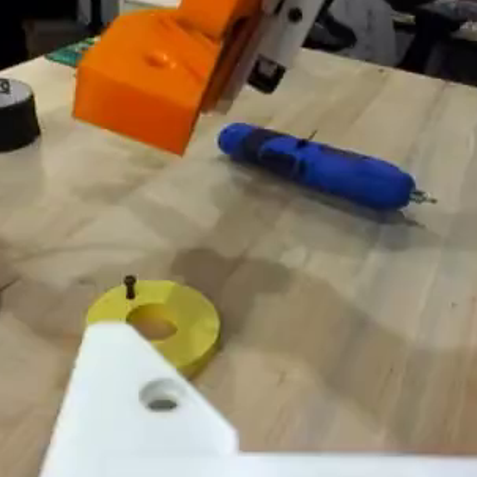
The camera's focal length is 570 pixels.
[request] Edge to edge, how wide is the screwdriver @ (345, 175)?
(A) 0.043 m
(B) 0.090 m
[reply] A
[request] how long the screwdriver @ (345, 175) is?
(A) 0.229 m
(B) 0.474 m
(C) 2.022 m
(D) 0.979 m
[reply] A
